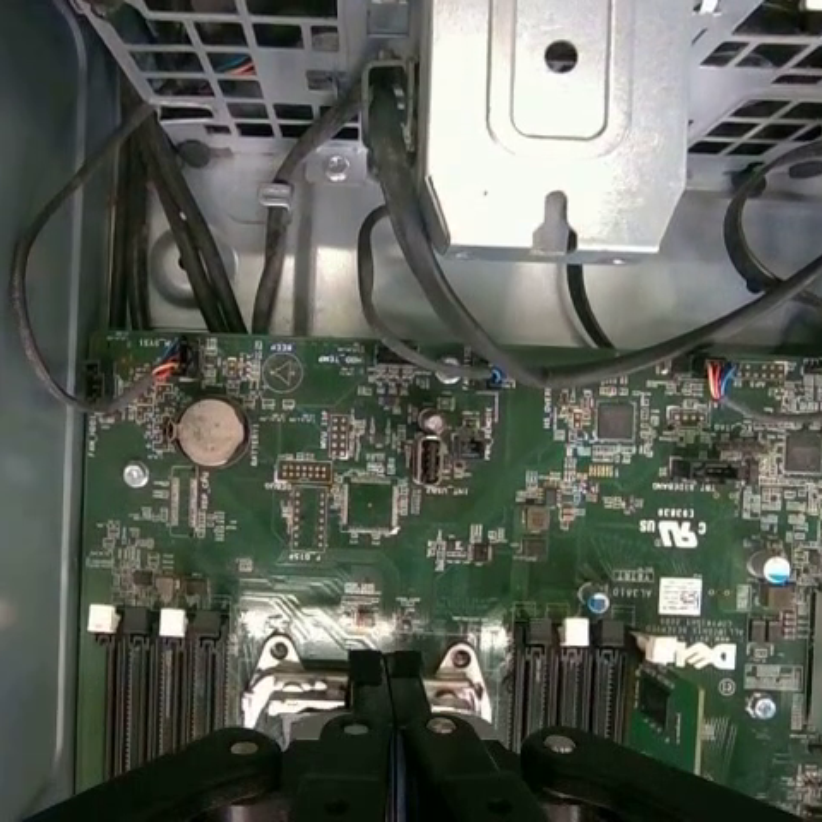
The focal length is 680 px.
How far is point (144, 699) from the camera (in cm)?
20.7
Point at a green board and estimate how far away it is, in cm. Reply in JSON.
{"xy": [559, 492], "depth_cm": 20.7}
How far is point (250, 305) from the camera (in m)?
0.224
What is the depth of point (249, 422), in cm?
20.8
